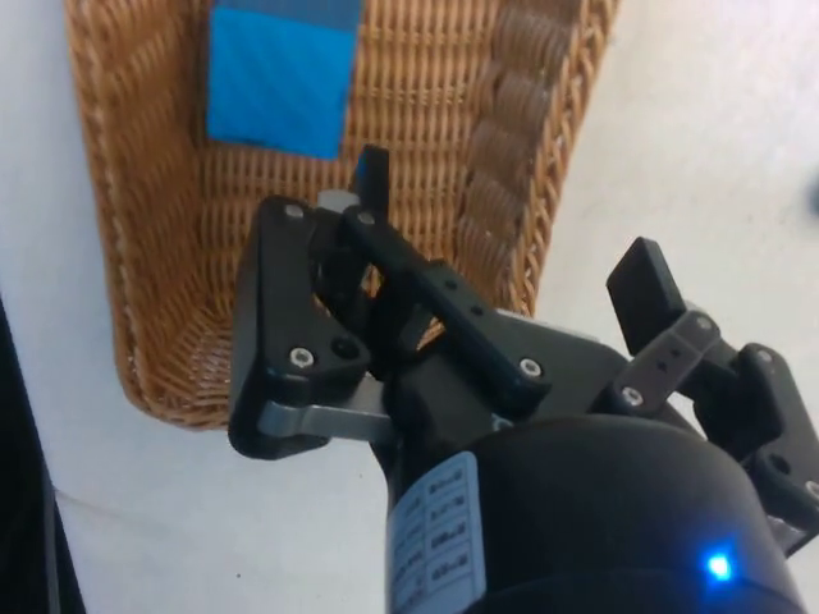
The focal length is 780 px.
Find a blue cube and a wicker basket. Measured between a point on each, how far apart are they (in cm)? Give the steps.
Blue cube: pixel (283, 77), depth ~ 28.1 cm
Wicker basket: pixel (142, 256), depth ~ 34.2 cm
Difference in the image plane ~ 9.3 cm
Depth difference = 34.2 - 28.1 = 6.1 cm
Straight-line distance = sqrt(difference in the image plane**2 + depth difference**2) = sqrt(9.3**2 + 6.1**2) = 11.1 cm
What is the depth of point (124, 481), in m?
0.52
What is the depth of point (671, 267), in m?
0.42
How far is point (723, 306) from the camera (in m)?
0.43
